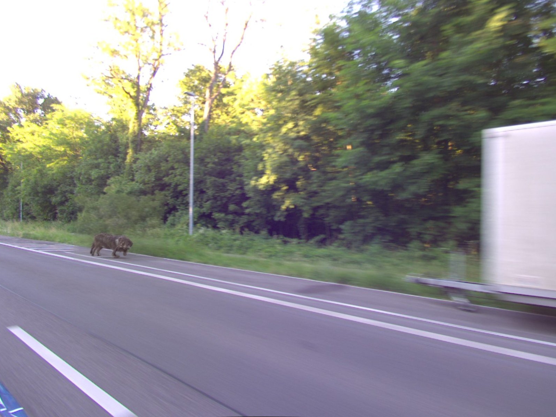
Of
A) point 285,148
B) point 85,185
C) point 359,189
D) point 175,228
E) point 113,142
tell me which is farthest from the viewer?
point 113,142

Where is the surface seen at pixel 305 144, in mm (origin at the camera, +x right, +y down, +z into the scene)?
(1235, -2820, 15727)

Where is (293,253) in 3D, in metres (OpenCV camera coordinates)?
(0.65, 1.83, 14.52)

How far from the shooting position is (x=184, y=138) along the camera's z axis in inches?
1040

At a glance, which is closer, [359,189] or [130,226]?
[130,226]

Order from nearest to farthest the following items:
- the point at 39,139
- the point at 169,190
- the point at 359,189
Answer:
the point at 359,189, the point at 169,190, the point at 39,139

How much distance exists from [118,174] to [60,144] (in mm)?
11015

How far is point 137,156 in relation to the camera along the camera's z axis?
2630cm

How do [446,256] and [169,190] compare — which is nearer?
[446,256]

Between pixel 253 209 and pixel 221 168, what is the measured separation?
3.39m

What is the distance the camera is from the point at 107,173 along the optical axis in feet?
94.3

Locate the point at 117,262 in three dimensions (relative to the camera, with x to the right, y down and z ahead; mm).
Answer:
(-5551, 1801, 11750)

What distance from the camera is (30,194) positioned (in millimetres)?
34286

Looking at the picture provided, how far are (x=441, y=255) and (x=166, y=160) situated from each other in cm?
2140

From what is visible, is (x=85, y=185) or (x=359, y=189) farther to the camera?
(x=85, y=185)

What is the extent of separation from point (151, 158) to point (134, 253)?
50.5 ft

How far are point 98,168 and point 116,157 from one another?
1.97m

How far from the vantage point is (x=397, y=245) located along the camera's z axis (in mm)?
14243

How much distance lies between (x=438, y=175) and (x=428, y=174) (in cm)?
33

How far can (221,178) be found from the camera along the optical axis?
23200mm

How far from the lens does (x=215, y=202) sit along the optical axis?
2184 cm

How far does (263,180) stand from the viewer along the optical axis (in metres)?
16.9

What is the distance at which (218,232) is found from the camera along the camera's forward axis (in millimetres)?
22351
